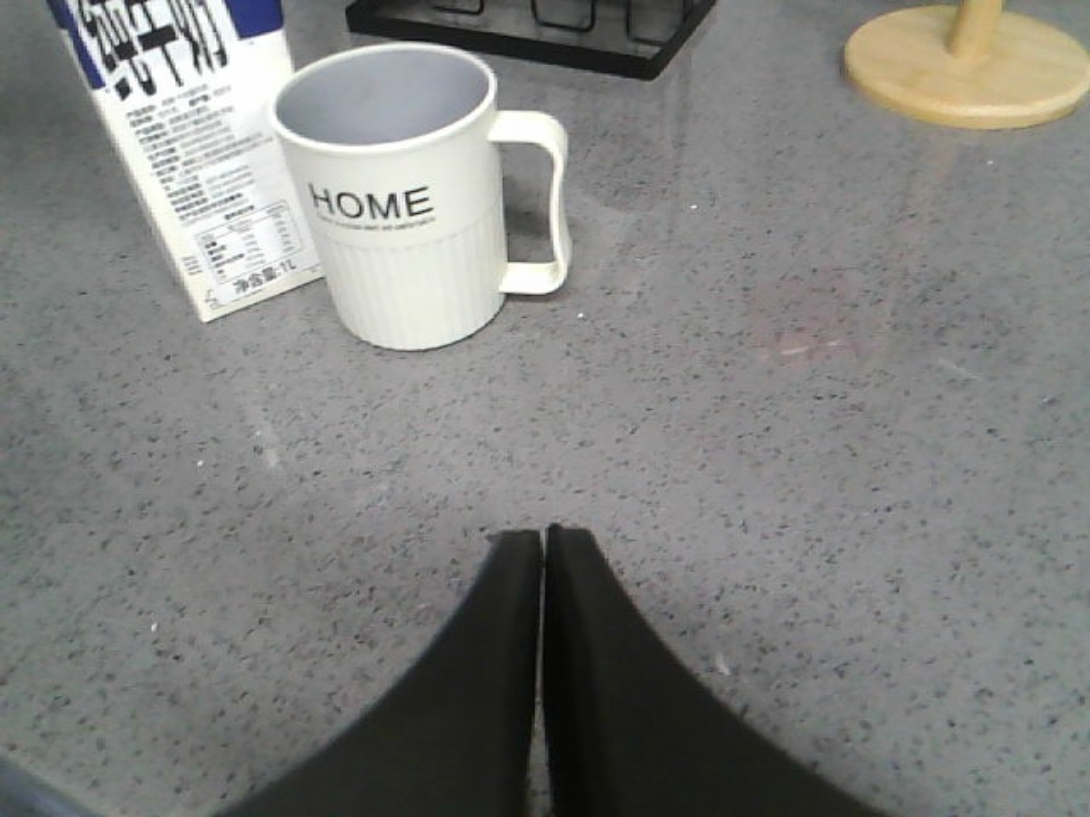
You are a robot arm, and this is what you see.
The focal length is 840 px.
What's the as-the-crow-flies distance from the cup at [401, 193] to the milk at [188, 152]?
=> They're about 0.098 m apart.
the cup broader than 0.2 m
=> No
